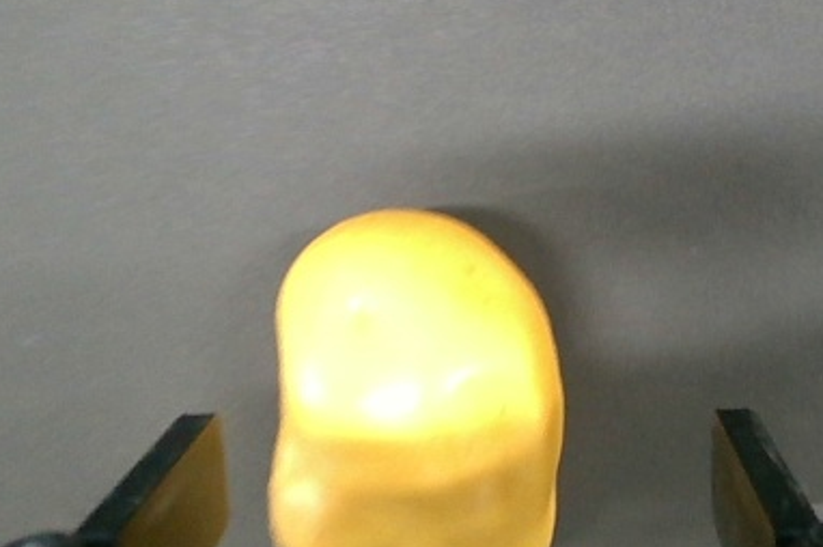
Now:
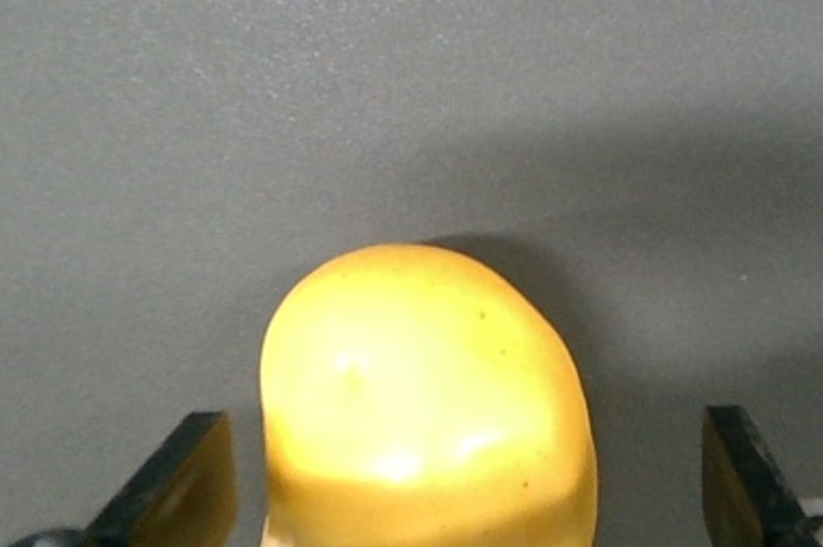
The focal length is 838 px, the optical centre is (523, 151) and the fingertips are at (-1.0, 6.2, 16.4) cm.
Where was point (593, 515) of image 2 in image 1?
[559, 445]
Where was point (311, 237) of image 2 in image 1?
[320, 204]
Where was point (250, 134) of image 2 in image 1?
[269, 113]
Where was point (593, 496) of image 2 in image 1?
[559, 429]
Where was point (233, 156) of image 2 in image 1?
[253, 131]
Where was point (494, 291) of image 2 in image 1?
[481, 253]
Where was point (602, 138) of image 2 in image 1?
[576, 127]
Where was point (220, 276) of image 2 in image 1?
[239, 236]
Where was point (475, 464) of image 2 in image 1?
[464, 392]
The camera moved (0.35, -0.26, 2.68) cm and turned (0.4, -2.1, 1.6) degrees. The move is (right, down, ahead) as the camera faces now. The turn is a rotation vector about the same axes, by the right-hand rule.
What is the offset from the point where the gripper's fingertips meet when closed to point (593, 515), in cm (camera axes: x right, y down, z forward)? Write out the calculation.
In image 1: (559, 445)
Lens distortion: small
With the camera's turn undone = (559, 445) rotated by (-0.4, 2.1, -1.6) degrees = (598, 451)
Shift in y = 451 - 515 = -64 px
Pixels from centre = 451 - 151 = 300 px
Depth = (focal length · move down - pixels from centre · move ahead) / shift = (838 · (-0.26) - 300 · 2.68) / (-64) = (-217.88 - 804) / (-64) = -1021.88 / (-64) = 16.0 cm
Right of the camera = (x - centre x) · depth / focal length = (593 - 523) · 16.0 / 838 = 1.3 cm
Down from the camera = (y - centre y) · depth / focal length = (515 - 151) · 16.0 / 838 = 6.9 cm
From the fingertips = (right, down, depth) - fingertips = (1.3, 6.9, 16.0) - (-1.0, 6.2, 16.4) = (2.3, 0.7, -0.4) cm
Between the fingers? maybe
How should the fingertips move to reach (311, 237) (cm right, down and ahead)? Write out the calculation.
In image 1: (320, 204)
Lens distortion: small
With the camera's turn undone = (320, 204) rotated by (-0.4, 2.1, -1.6) degrees = (354, 215)
Shift in x = 354 - 311 = 43 px
Pixels from centre = 354 - 523 = -169 px
Depth = (focal length · move right - pixels from centre · move ahead) / shift = (838 · 0.35 - (-169) · 2.68) / 43 = (293.3 - (-452.92)) / 43 = 746.22 / 43 = 17.4 cm
Right of the camera = (x - centre x) · depth / focal length = (311 - 523) · 17.4 / 838 = -4.4 cm
Down from the camera = (y - centre y) · depth / focal length = (237 - 151) · 17.4 / 838 = 1.8 cm
From the fingertips = (right, down, depth) - fingertips = (-4.4, 1.8, 17.4) - (-1.0, 6.2, 16.4) = (-3.4, -4.4, 1.0) cm
Between the fingers? no
